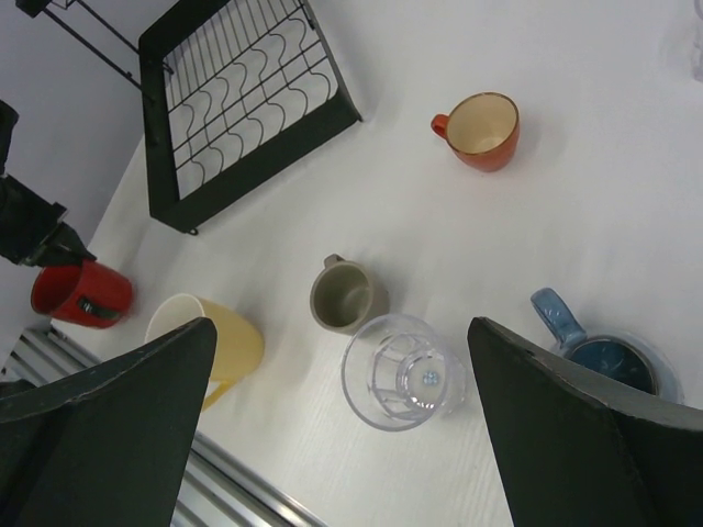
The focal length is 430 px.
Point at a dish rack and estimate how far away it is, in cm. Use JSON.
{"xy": [247, 96], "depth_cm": 60.5}
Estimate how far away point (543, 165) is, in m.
0.398
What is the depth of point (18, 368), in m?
0.695
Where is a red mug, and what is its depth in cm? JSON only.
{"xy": [89, 295], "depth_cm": 52.6}
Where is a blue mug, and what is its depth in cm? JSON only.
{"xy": [613, 354], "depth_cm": 26.5}
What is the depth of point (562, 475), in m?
0.086
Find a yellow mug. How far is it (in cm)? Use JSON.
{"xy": [240, 340], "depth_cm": 43.9}
